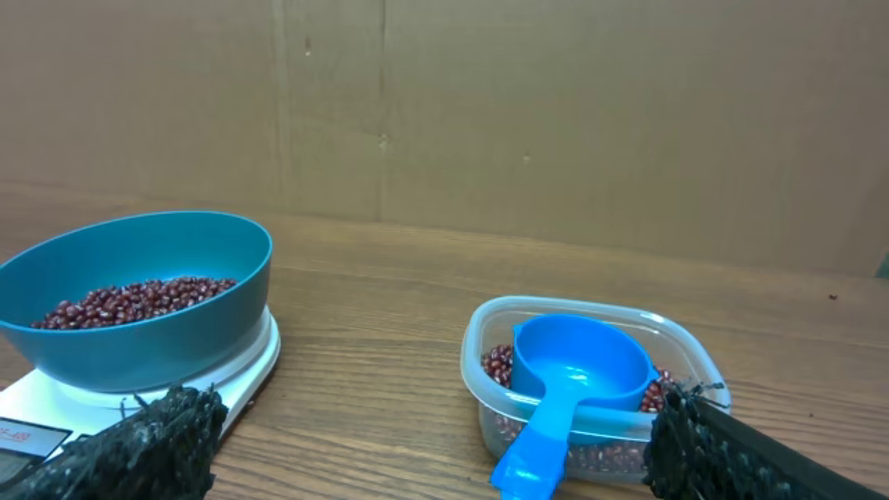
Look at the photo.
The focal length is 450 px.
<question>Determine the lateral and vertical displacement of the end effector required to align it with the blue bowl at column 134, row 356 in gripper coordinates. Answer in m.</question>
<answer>left: 0.175 and down: 0.090</answer>
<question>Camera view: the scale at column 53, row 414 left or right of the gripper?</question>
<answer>left</answer>
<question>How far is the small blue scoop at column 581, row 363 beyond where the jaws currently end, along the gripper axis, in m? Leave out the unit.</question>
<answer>0.191</answer>
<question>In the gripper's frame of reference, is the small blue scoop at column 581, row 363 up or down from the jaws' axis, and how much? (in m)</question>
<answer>down: 0.140</answer>
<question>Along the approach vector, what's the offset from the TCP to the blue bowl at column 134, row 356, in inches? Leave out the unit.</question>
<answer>5.2</answer>
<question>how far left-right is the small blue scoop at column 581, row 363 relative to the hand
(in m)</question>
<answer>right: 0.100</answer>
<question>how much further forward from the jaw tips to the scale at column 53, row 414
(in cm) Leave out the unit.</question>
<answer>14.1</answer>
